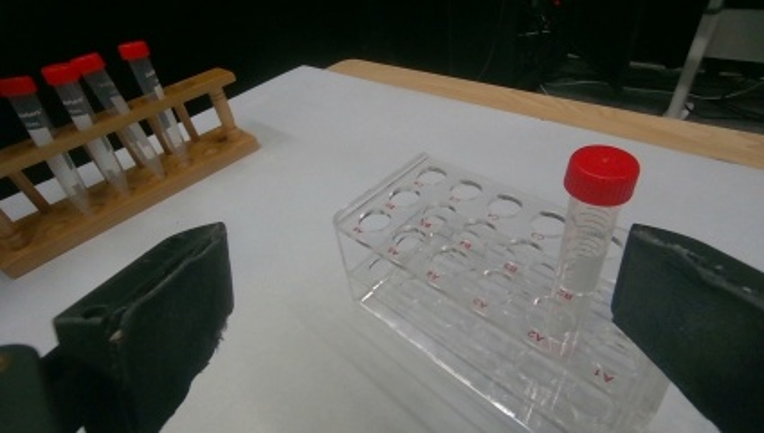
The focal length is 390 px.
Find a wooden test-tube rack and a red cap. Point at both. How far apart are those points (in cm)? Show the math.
Wooden test-tube rack: pixel (38, 237), depth ≈ 33.3 cm
Red cap: pixel (602, 166), depth ≈ 12.3 cm
Difference across the image ≈ 36.5 cm
Depth difference = 33.3 − 12.3 = 21.0 cm
Total distance = √(difference across the image² + depth difference²) = √(36.5² + 21.0²) = 42.1 cm
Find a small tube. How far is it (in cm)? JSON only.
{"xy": [60, 159], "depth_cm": 31.9}
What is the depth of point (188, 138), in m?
0.474
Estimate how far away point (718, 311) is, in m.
0.064
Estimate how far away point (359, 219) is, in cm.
20.8
